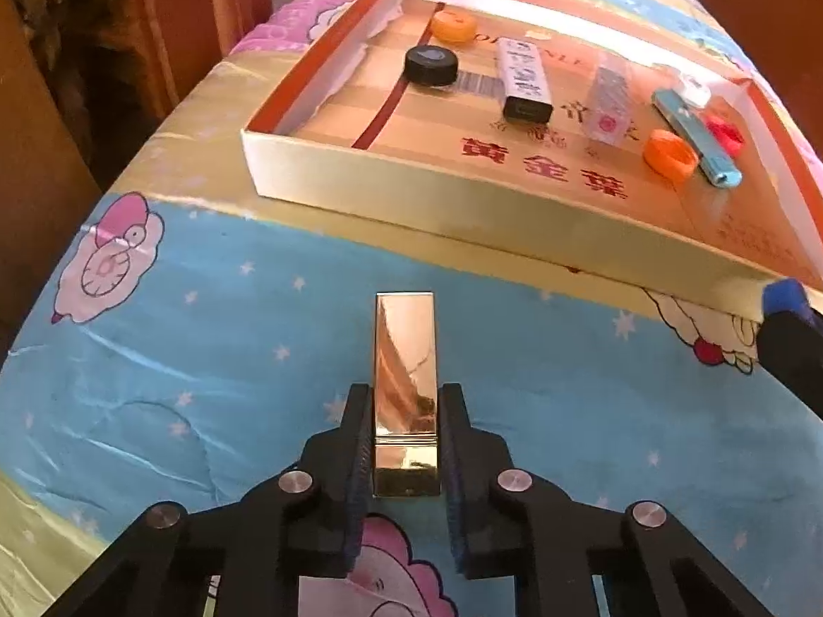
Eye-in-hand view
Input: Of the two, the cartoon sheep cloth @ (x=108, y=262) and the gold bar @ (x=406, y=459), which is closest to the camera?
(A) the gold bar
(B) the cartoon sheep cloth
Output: A
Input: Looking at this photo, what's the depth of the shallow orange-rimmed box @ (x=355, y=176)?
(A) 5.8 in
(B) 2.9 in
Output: A
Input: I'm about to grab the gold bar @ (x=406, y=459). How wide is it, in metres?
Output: 0.017 m
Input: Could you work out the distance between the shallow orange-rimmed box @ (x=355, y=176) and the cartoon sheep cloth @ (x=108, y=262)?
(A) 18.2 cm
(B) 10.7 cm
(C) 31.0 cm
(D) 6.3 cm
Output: B
